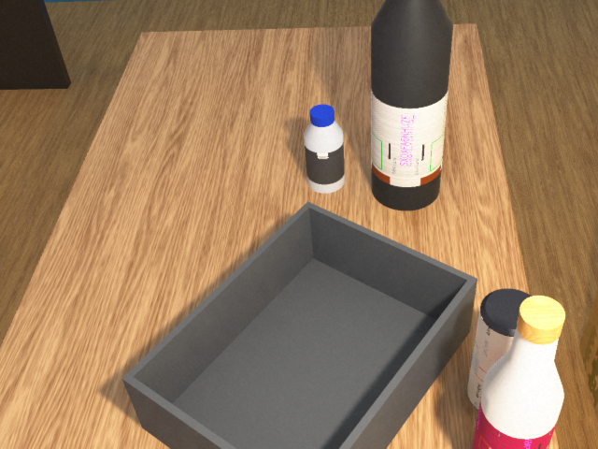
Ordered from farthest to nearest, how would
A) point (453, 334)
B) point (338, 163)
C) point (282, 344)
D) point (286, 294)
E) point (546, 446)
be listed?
point (338, 163), point (286, 294), point (282, 344), point (453, 334), point (546, 446)

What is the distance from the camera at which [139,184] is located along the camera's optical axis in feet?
3.272

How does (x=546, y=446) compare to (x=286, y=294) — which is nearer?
(x=546, y=446)

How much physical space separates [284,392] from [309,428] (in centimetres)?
4.9

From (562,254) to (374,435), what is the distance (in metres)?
1.580

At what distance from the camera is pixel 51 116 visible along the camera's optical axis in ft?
9.003

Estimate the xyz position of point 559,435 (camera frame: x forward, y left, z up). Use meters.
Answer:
(1.673, -0.592, -0.480)

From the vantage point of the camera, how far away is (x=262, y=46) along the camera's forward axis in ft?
4.059

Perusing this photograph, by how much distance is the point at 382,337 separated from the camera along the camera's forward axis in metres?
0.781

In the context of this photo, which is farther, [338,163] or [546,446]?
[338,163]

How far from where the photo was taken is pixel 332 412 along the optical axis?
720 millimetres

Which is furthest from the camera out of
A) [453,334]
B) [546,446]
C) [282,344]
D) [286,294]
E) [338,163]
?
[338,163]

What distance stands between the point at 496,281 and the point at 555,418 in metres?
0.285

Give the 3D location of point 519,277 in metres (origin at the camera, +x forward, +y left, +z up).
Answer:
(0.832, -0.250, -0.060)

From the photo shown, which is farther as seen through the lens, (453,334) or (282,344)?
(282,344)

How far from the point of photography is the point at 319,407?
725 mm

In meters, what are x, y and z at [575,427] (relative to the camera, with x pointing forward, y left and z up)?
(1.685, -0.633, -0.464)

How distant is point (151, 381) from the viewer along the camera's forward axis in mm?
695

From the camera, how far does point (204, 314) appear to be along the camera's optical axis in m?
0.725

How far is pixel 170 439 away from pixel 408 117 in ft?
1.394

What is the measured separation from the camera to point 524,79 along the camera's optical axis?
269.8 centimetres

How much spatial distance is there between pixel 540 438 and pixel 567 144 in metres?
2.020

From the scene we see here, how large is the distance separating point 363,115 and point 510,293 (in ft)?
1.615
